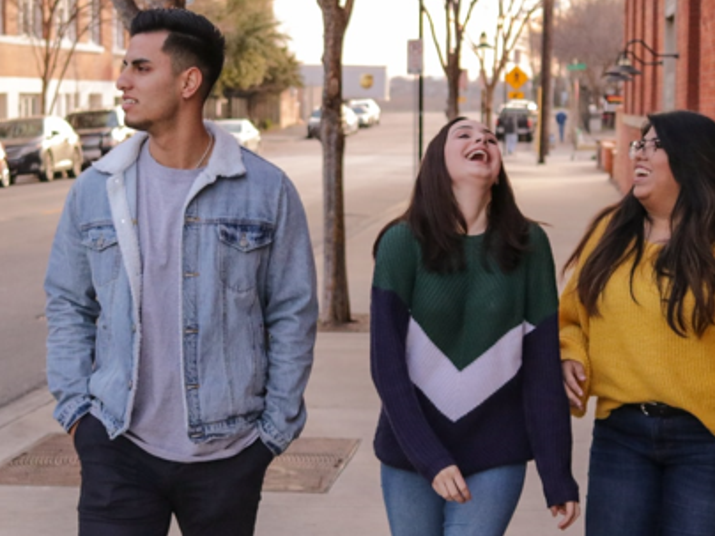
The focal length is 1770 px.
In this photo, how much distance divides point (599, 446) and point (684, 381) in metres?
0.34

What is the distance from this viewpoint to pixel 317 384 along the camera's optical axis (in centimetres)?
1158

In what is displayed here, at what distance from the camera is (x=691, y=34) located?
17945 mm

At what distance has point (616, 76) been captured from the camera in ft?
95.6

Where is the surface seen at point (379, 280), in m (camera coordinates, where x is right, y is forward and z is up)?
(0.06, 4.47, -0.03)

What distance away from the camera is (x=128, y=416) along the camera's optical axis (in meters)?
4.15

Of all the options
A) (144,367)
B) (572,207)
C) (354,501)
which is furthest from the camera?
(572,207)

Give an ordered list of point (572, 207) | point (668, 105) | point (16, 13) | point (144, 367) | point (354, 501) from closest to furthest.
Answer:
1. point (144, 367)
2. point (354, 501)
3. point (668, 105)
4. point (572, 207)
5. point (16, 13)

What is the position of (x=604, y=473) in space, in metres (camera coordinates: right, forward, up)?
(0.65, 4.62, -0.54)

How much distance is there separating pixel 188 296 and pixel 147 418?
31cm

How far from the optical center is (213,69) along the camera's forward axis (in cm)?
444

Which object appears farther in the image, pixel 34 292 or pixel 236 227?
pixel 34 292

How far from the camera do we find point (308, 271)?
443cm

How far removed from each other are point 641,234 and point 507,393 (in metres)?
0.58

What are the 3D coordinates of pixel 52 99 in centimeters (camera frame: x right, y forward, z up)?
(-1086, 6337, 597)

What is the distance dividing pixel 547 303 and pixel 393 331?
0.40 metres

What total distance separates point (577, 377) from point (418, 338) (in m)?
0.45

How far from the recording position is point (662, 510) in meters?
4.57

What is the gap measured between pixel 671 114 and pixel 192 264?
1.40 m

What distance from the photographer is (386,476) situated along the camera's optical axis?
4568 millimetres

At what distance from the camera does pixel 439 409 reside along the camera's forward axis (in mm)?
4426

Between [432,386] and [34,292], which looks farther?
[34,292]
